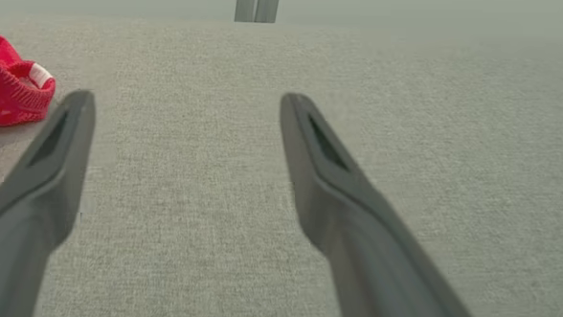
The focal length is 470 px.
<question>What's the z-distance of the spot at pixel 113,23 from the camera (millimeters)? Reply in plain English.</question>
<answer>From where the picture was taken, the spot at pixel 113,23 is about 463 mm away.</answer>
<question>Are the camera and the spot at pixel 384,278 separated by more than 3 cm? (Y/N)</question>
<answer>Y</answer>
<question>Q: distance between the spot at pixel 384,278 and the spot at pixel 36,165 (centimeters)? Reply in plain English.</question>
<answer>The distance from the spot at pixel 384,278 to the spot at pixel 36,165 is 5.8 cm.</answer>
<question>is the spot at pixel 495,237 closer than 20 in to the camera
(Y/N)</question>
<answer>Y</answer>
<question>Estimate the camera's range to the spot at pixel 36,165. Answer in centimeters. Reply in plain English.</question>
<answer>The spot at pixel 36,165 is at a depth of 7.7 cm.</answer>
